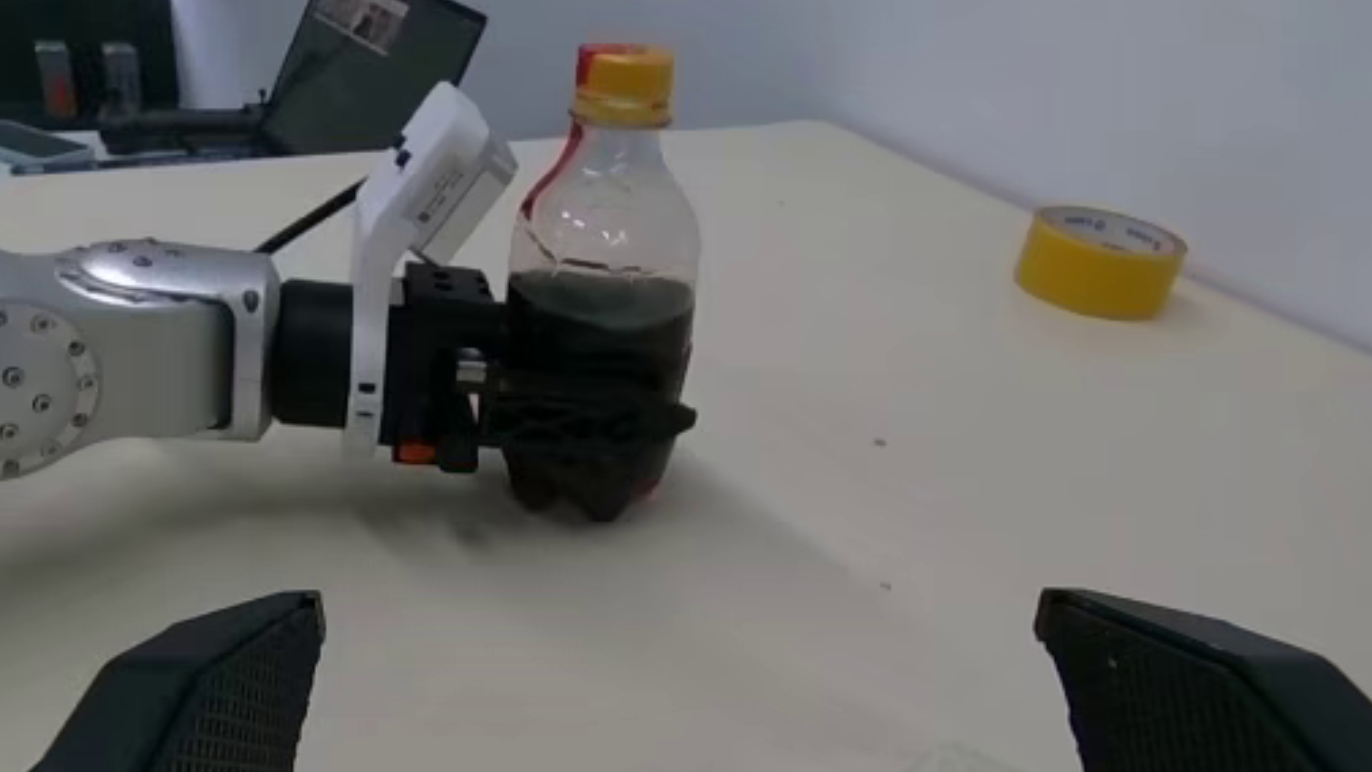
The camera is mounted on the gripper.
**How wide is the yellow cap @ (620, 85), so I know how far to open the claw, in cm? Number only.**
3.0

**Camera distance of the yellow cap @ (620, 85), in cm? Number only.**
32.7

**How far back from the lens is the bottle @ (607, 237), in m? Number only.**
0.343

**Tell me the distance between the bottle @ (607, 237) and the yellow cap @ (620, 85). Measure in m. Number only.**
0.046

